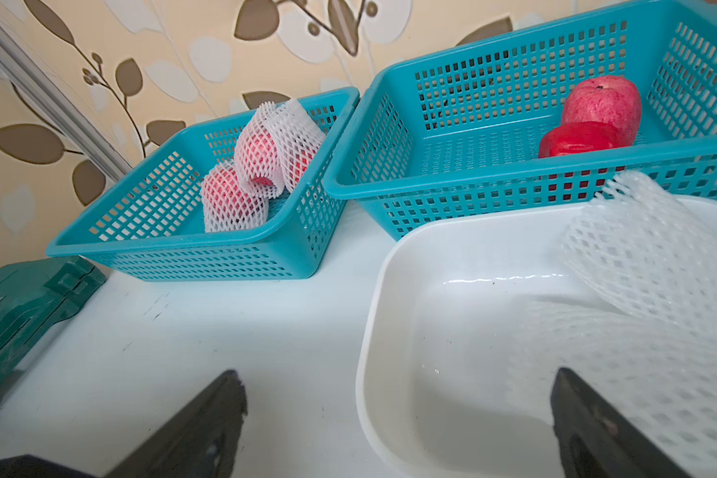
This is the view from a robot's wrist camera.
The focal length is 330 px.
Input: If this image were split down the middle into two tiles, which tile would lack the apple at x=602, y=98, right or left?
A: left
B: right
Output: A
Input: Could a small rightward step, from the camera's view, help line the gripper up with the apple?
A: yes
B: no
Output: A
